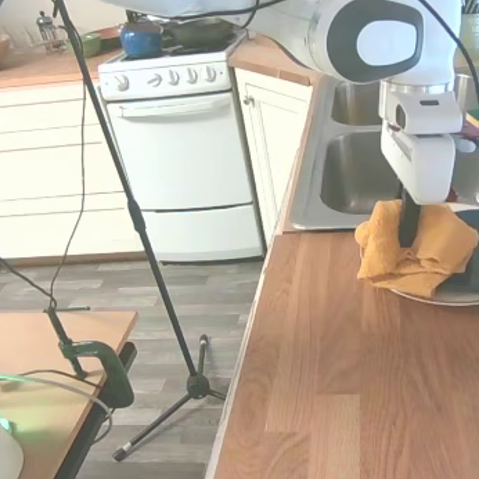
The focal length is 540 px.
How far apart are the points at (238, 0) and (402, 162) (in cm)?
26.8
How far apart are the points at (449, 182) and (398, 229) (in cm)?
15.1
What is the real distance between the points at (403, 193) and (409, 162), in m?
0.069
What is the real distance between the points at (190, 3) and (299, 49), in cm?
16.4
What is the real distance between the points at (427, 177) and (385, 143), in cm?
17.5
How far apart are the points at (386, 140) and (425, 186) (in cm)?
16.8
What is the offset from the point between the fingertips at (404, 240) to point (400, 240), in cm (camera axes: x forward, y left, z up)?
-1.3, 0.8, 0.0
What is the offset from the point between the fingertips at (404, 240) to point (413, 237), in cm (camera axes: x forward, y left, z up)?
-1.4, -0.9, 0.4
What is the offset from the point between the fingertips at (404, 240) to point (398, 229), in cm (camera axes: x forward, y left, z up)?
-0.6, 1.0, 1.5
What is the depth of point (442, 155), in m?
0.596
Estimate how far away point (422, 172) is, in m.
0.599
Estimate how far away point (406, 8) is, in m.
0.557
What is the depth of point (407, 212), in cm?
70.8
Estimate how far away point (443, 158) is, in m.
0.597
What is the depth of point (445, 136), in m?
0.603
